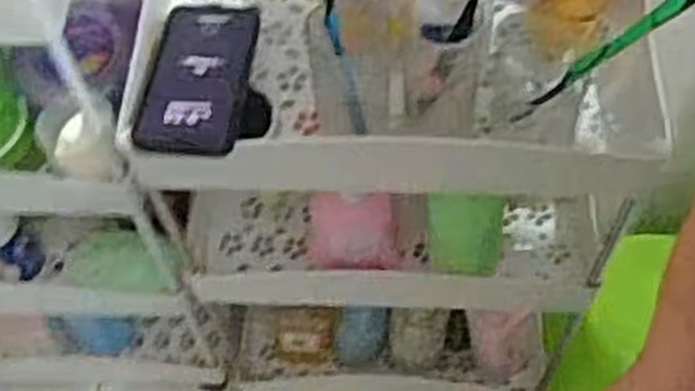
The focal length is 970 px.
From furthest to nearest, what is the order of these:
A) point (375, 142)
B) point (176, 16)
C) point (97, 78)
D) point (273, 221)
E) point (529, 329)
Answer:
1. point (529, 329)
2. point (273, 221)
3. point (97, 78)
4. point (176, 16)
5. point (375, 142)

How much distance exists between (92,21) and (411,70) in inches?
13.41

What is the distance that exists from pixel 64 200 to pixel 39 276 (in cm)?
26.1

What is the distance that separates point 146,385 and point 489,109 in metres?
0.72

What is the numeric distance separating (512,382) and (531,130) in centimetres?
59.0

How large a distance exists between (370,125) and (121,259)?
15.71 inches

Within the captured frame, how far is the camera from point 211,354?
4.048ft

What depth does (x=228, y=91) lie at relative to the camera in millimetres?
727

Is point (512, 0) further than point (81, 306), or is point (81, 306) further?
point (81, 306)

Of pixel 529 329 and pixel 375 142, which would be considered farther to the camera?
pixel 529 329

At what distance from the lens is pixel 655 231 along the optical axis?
3.788ft

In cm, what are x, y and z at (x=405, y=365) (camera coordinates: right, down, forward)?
(7.5, 21.8, 124.3)

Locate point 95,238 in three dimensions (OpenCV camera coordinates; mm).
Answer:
(-277, 47, 1064)

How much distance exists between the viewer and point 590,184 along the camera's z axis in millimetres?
728

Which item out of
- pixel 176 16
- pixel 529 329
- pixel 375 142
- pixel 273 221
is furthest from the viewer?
pixel 529 329

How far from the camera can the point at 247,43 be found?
75.8 centimetres

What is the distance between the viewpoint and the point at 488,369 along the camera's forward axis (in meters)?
1.26

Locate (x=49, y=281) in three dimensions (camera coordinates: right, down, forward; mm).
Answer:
(-327, 94, 1061)

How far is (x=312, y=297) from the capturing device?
0.95m

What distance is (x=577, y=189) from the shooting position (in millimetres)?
733

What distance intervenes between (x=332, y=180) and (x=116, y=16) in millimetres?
312

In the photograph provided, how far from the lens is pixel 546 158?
2.307 feet

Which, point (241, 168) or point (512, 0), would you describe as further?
point (512, 0)
